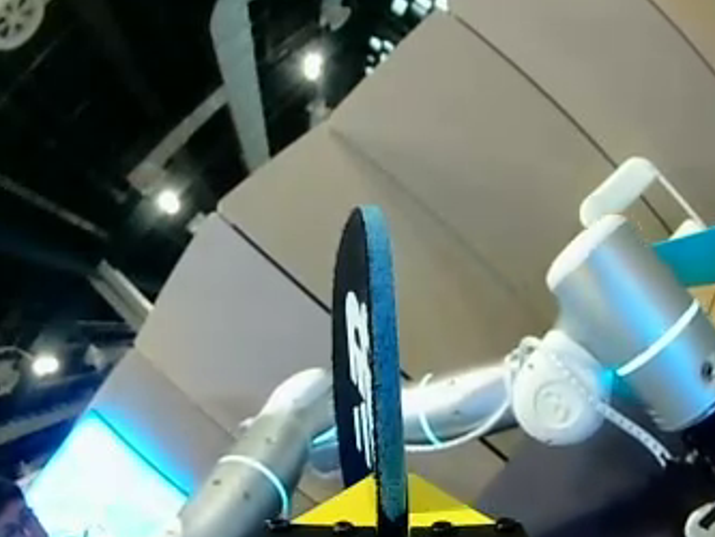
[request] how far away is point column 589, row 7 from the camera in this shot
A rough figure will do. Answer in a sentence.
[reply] The photo places point column 589, row 7 at a depth of 1.7 m.
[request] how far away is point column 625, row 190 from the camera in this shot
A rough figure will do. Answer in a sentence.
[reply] The photo places point column 625, row 190 at a depth of 1.7 m.
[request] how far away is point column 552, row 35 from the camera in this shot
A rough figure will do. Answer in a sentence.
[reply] The photo places point column 552, row 35 at a depth of 1.8 m.
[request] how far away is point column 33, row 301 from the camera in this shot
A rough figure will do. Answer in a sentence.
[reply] The photo places point column 33, row 301 at a depth of 5.3 m.
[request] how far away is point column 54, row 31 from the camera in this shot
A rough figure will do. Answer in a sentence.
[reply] The photo places point column 54, row 31 at a depth of 3.0 m.
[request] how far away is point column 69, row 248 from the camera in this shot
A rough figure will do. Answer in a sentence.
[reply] The photo places point column 69, row 248 at a depth of 5.2 m.
